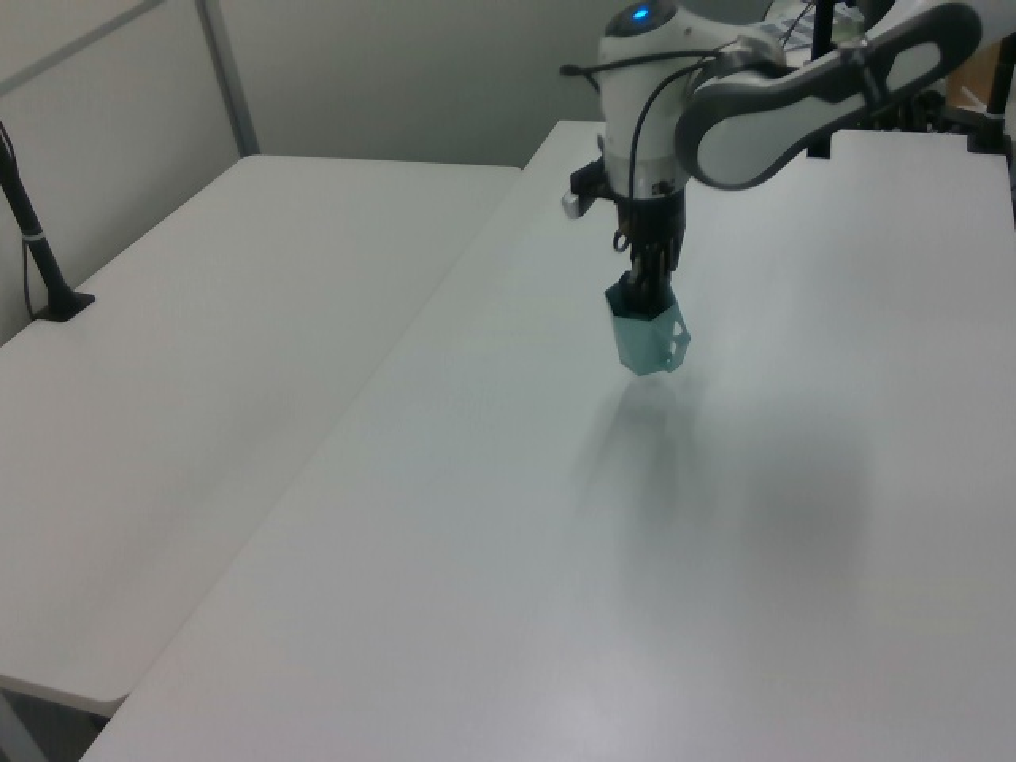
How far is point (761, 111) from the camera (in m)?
0.830
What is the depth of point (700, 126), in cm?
84.9
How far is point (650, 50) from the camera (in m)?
0.891
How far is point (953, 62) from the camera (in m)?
0.798
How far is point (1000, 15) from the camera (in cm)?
78.9
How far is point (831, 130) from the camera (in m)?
0.839
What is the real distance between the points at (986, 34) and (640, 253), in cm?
38.9
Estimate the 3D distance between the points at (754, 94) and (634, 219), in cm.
22.4
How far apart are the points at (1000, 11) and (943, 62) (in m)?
0.058
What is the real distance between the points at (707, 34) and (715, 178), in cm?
14.3
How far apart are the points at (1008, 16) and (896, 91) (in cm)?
10.2
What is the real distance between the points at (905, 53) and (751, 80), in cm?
12.6
